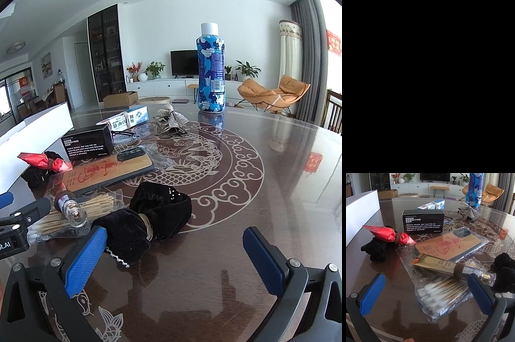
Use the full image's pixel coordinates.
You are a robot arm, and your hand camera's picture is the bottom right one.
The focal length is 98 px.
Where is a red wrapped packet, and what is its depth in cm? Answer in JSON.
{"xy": [390, 234], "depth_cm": 18.0}
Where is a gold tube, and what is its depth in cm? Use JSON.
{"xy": [444, 266], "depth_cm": 14.6}
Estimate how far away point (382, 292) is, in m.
0.142
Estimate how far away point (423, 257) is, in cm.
17.9
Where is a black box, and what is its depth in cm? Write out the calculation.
Location: (423, 222)
Edges: (423, 209), (424, 233)
Size in the image = sqrt((424 - 423)^2 + (233 - 209)^2) = 24 px
Actual size ≈ 6.5 cm
Distance = focal length * actual size / size in the image = 98 * 6.5 / 24 = 26.5 cm
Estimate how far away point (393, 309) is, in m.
0.122
